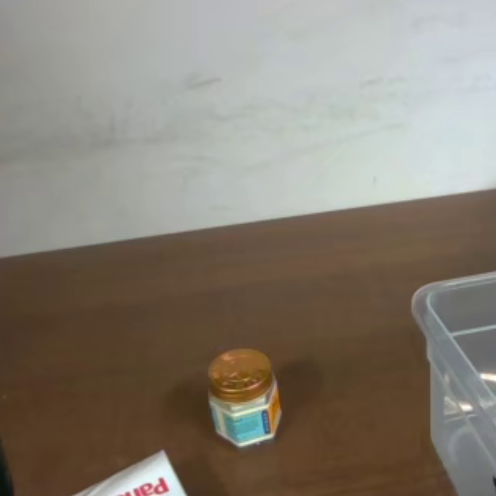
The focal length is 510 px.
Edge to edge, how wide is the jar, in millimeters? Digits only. 43
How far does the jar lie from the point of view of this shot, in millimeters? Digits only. 307
